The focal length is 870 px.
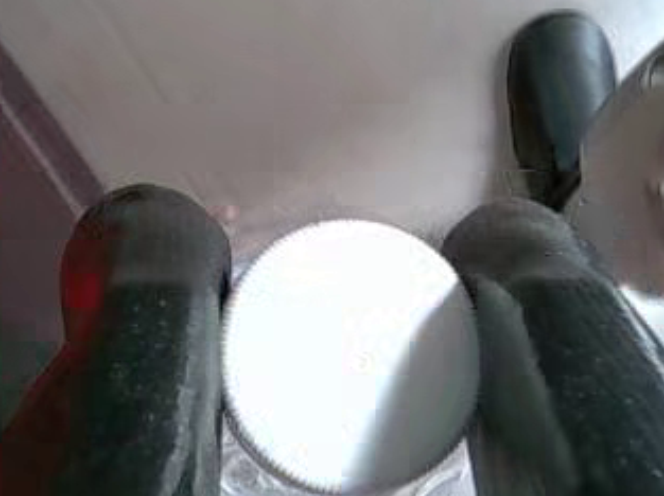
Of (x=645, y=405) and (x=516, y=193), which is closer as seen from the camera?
(x=645, y=405)

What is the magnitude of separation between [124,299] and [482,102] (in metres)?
0.557

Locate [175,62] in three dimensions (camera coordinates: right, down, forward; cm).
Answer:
(-11.6, -13.9, 63.1)

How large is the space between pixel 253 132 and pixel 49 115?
6.39 inches

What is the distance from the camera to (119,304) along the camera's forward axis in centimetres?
7.4

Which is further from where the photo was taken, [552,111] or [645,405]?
[552,111]

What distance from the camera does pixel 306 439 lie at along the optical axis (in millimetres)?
82

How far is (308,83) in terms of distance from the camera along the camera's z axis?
2.035ft

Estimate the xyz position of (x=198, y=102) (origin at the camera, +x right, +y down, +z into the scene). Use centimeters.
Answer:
(-9.9, -10.9, 63.5)

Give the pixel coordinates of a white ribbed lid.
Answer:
[348, 357]

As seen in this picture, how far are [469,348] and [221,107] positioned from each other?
0.567 m

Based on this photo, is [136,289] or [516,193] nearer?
[136,289]

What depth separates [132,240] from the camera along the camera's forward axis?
3.38 inches

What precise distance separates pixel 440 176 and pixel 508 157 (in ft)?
0.161

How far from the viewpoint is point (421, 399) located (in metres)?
0.084

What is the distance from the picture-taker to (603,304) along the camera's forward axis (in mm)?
76

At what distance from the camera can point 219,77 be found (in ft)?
2.061

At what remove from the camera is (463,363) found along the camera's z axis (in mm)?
85
